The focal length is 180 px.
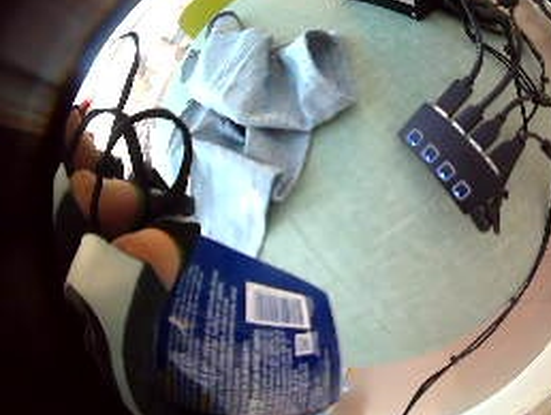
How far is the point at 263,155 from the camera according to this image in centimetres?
18.2

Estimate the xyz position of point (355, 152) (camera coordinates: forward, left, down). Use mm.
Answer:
(149, -74, -53)

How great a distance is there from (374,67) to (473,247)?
21.7 cm

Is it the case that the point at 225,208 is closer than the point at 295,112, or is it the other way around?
the point at 295,112

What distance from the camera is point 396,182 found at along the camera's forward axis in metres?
0.132

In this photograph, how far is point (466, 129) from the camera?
6.1 centimetres

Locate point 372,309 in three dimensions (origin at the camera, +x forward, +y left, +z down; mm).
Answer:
(165, -107, 127)

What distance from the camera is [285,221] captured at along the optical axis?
0.211 meters

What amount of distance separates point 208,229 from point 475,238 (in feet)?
1.252

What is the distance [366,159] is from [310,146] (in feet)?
0.195

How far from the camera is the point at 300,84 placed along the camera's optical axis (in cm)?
13.6

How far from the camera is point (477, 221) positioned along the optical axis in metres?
0.065

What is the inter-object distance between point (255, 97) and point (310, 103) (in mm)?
63

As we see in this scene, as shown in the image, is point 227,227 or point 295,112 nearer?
point 295,112

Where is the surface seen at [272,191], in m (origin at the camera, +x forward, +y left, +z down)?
(0.179, 0.003, -0.016)

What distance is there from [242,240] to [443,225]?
0.828 feet

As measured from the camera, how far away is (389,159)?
0.431 feet

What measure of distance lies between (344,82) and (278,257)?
22.2cm

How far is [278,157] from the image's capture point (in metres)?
0.187

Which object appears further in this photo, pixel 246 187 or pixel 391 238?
pixel 246 187

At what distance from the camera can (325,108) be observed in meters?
0.139
